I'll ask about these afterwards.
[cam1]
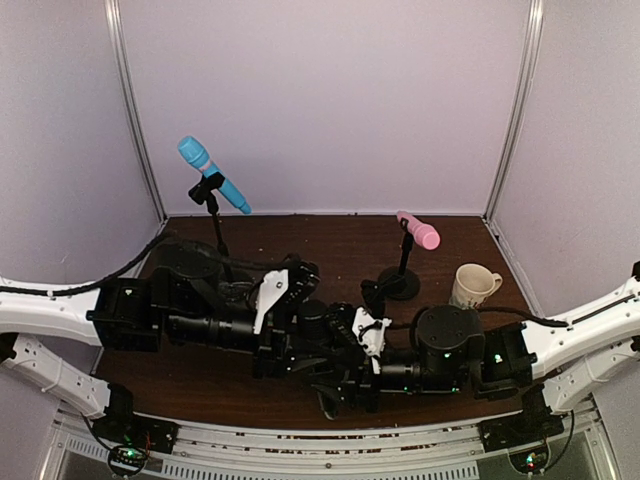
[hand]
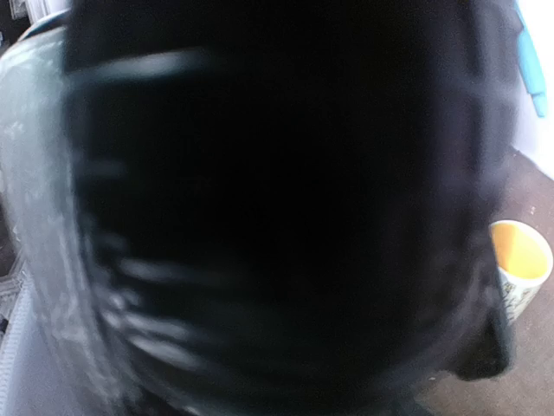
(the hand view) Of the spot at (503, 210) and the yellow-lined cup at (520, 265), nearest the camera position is the yellow-lined cup at (520, 265).
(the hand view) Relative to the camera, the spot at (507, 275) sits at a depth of 215 mm.
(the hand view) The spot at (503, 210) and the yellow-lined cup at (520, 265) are 225 mm apart.
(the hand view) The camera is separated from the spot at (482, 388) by 229 mm.
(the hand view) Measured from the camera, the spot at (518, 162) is 544 mm away.
